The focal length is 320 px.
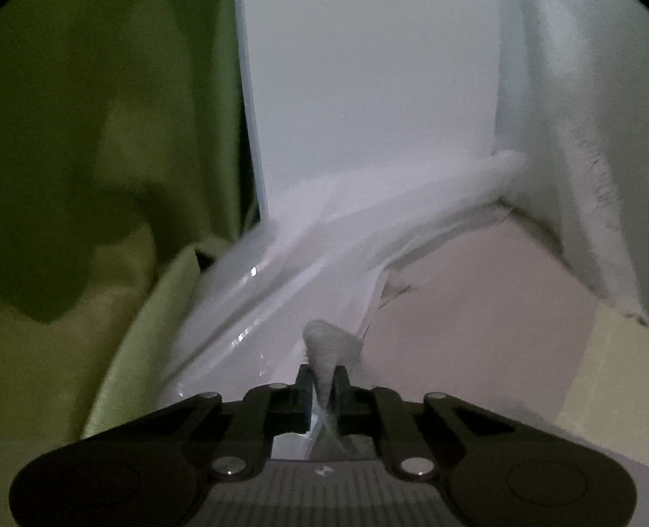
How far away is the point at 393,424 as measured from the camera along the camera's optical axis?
7.1 cm

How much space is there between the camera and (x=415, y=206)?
31.9 cm

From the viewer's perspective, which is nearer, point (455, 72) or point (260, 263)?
point (260, 263)

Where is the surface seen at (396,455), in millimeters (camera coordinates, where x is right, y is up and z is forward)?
(16, -41, 57)

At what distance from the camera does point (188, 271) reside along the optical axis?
9.11 inches

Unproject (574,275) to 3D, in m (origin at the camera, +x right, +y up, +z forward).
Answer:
(0.337, -0.009, 0.327)

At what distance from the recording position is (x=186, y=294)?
0.23m

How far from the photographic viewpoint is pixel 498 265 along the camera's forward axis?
1.112 feet

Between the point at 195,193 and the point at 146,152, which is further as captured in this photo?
the point at 195,193

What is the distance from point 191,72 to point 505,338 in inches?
14.40

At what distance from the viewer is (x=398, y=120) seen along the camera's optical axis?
307 millimetres

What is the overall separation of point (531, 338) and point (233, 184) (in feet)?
1.07

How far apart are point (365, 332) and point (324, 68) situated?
0.764ft

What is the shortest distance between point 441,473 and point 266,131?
25.4 cm

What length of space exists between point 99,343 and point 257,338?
14.0 centimetres

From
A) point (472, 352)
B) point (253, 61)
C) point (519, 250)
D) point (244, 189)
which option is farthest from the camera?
point (519, 250)

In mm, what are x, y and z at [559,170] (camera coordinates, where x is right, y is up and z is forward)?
(317, 132, 328)

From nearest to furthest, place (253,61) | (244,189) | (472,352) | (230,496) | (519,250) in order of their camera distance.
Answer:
(230,496), (253,61), (472,352), (244,189), (519,250)

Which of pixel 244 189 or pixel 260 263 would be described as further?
pixel 244 189

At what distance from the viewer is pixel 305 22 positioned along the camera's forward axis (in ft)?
0.68

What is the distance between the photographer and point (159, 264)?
285 mm

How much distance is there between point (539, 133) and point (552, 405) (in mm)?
349

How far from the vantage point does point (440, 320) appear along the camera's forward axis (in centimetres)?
27.5
